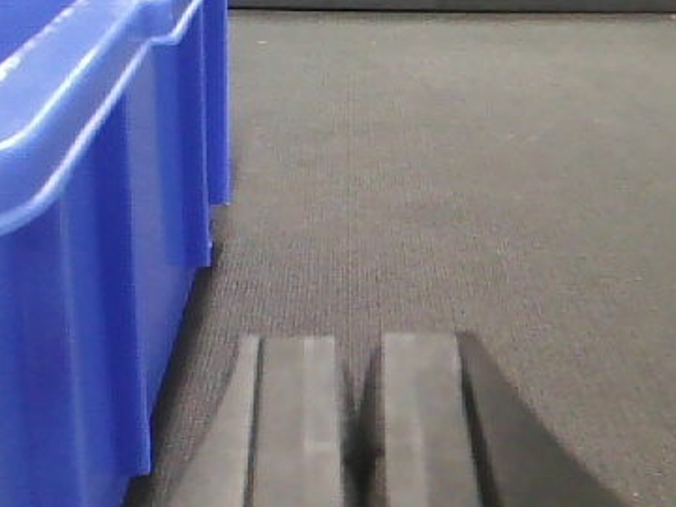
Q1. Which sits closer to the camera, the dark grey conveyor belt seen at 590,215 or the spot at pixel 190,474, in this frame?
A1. the spot at pixel 190,474

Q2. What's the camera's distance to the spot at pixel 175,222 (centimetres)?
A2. Roughly 35.6cm.

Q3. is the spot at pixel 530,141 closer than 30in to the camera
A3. Yes.

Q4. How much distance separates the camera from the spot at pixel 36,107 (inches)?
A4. Approximately 7.0in.

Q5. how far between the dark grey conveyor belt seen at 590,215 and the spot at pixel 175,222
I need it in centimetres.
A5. 25.7cm or so.

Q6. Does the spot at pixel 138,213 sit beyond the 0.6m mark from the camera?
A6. No.

